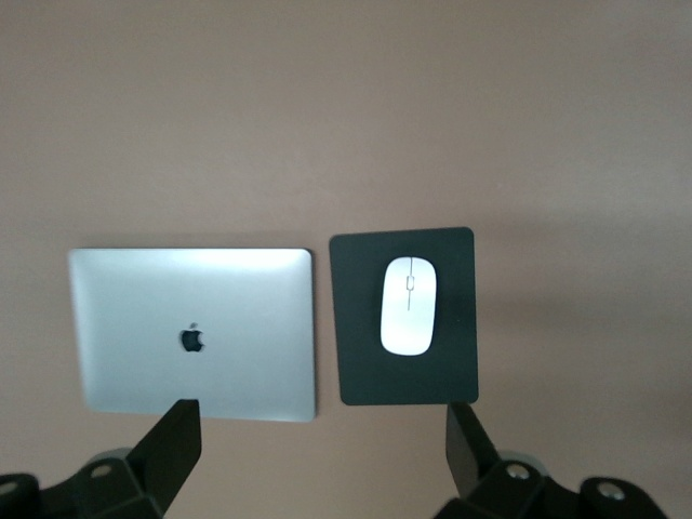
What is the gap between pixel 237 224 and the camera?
494 millimetres

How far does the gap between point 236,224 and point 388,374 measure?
9.98 inches

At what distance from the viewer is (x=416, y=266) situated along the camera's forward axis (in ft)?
1.523

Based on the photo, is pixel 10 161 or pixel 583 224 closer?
pixel 583 224

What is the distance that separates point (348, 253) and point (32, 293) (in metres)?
0.412

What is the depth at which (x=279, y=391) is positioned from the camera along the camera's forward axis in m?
0.509

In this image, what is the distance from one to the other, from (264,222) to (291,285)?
81mm

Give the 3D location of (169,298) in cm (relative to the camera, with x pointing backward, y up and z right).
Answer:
(-50.8, -4.2, -21.9)

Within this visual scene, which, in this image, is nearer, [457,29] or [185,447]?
[185,447]

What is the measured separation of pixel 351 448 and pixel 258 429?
0.119 metres

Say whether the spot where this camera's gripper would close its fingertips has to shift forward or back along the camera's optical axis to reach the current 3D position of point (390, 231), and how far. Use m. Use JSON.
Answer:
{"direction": "forward", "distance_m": 0.312}

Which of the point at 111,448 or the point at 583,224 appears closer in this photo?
the point at 583,224

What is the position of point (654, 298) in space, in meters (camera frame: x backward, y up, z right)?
(-0.456, -0.038, 0.335)

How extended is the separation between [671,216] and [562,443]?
28.1cm

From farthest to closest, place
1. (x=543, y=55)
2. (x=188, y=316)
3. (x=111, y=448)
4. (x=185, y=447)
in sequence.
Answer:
(x=111, y=448), (x=188, y=316), (x=543, y=55), (x=185, y=447)

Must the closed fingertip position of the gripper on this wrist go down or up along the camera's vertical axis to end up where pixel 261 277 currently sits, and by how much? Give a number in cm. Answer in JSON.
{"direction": "up", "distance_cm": 4.7}

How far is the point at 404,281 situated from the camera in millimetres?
466

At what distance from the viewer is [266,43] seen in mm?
464

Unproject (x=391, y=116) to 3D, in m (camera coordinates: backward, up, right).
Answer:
(-0.460, 0.163, 0.047)

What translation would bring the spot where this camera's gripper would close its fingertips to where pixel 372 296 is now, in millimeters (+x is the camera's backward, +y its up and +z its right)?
(-323, 24, 37)

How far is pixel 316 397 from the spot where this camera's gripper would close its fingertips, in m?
0.364

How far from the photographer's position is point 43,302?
53.4 centimetres

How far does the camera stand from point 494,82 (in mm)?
444

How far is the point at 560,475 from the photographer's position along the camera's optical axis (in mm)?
493

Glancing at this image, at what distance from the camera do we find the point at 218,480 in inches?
21.32

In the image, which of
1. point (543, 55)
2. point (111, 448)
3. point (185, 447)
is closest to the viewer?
point (185, 447)

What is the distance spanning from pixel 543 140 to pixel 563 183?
2.03 inches
